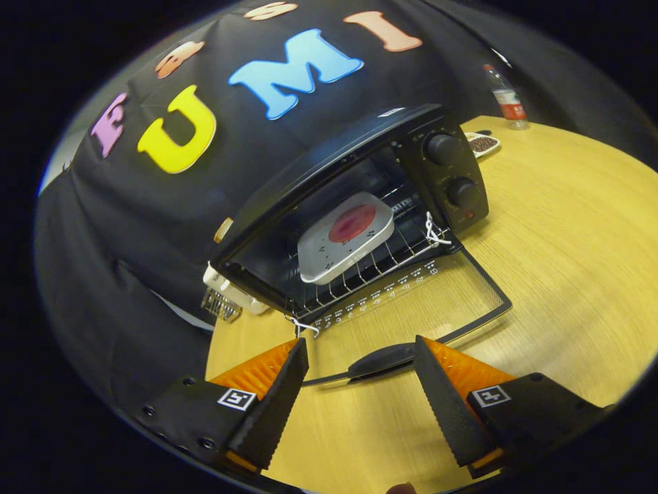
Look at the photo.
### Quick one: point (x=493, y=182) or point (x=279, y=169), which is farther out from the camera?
point (x=279, y=169)

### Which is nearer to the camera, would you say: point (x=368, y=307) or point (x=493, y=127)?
point (x=368, y=307)

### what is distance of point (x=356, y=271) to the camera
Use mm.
285

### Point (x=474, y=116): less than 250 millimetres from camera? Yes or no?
no

